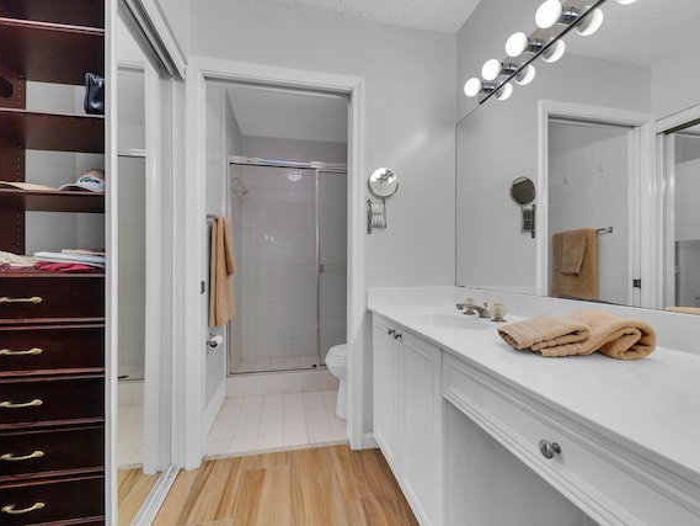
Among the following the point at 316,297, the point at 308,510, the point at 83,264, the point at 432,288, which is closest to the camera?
the point at 83,264

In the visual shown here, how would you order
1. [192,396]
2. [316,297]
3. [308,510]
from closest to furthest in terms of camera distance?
[308,510] → [192,396] → [316,297]

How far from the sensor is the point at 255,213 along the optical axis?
3103 millimetres

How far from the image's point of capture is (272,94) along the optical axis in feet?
7.82

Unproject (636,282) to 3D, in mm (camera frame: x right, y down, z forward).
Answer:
(916, 63, 1036)

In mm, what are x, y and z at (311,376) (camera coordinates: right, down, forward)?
(-319, 945, 2668)

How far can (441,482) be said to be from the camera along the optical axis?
99cm

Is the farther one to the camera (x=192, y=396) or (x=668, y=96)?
(x=192, y=396)

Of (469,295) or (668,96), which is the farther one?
(469,295)

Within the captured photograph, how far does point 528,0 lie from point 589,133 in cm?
74

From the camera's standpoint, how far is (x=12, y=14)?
0.79 m

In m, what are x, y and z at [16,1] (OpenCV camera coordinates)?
(-0.85, -0.67, 0.80)

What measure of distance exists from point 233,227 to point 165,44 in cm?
163

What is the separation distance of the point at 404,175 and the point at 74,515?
190 cm

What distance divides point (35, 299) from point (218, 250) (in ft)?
3.77

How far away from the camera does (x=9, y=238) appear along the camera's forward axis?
81 cm

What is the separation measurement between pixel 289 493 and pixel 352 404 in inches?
20.2

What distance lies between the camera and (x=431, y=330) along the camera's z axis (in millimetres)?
1130

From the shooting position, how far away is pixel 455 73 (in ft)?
6.38

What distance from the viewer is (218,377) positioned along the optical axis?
225 centimetres

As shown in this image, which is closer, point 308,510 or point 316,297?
point 308,510

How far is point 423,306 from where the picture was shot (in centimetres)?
182

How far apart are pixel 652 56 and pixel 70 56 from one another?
1.73m
